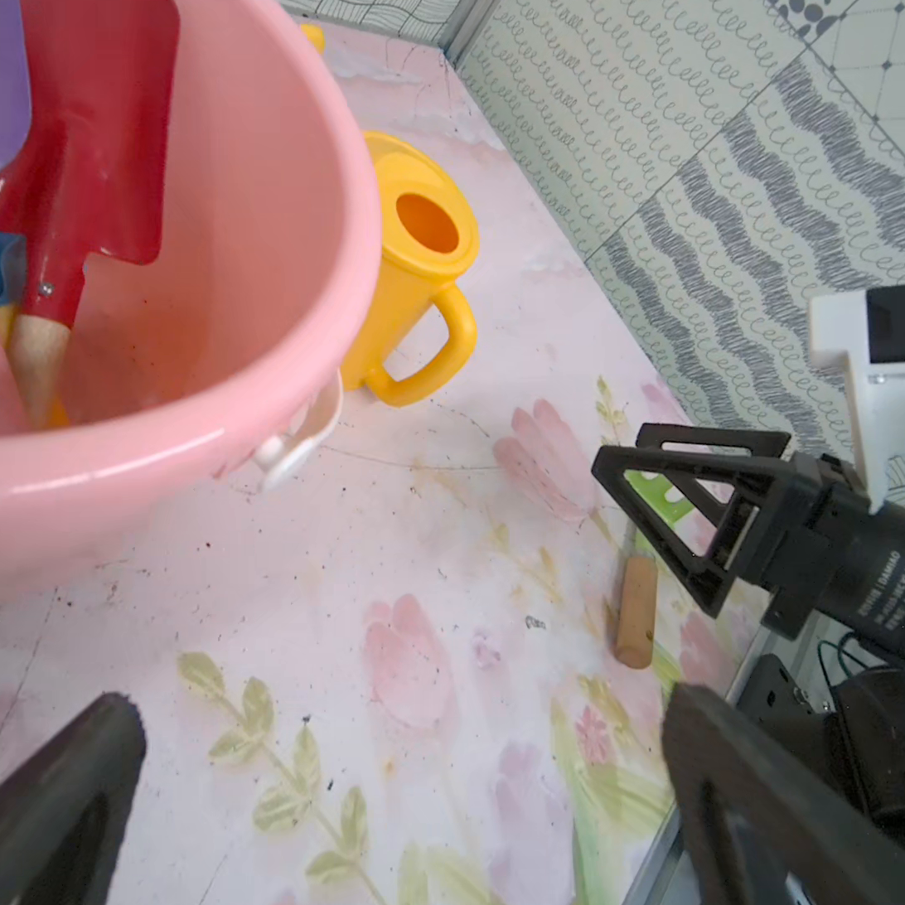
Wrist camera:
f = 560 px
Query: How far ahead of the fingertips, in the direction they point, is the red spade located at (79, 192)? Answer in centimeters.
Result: Roughly 15.6 cm.
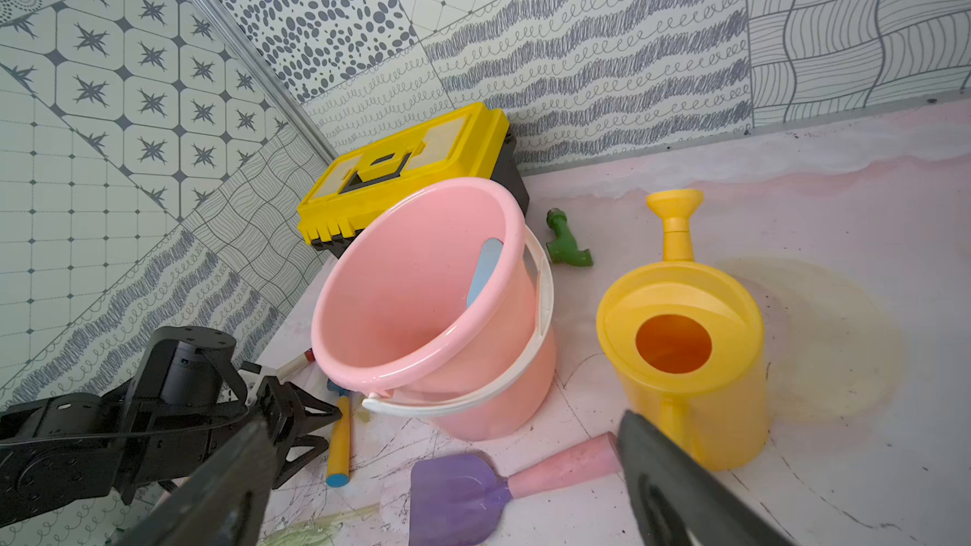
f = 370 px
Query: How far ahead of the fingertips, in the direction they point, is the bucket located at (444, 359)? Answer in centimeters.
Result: Roughly 12.2 cm.
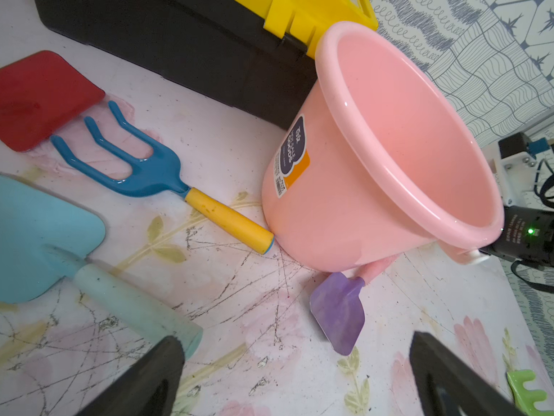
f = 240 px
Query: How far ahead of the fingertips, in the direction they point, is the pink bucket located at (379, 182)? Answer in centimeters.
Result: Roughly 7.6 cm.
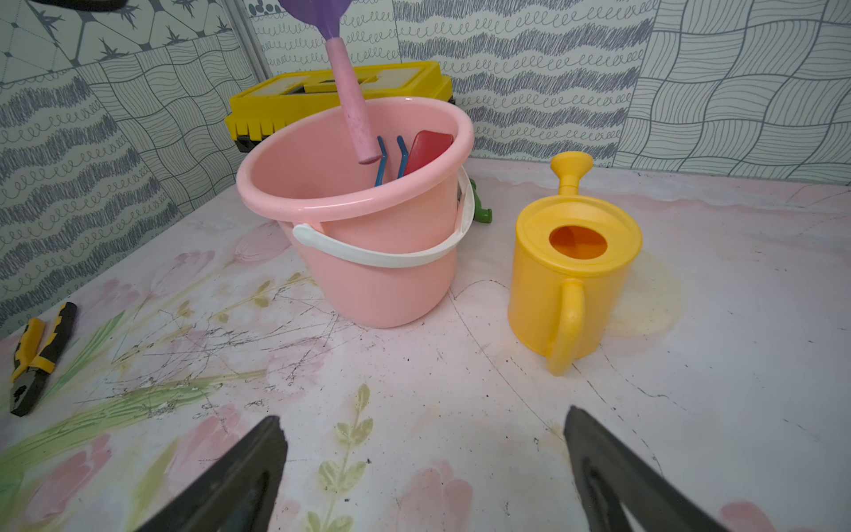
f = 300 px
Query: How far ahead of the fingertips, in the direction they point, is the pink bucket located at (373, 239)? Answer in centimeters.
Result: Roughly 15.4 cm.
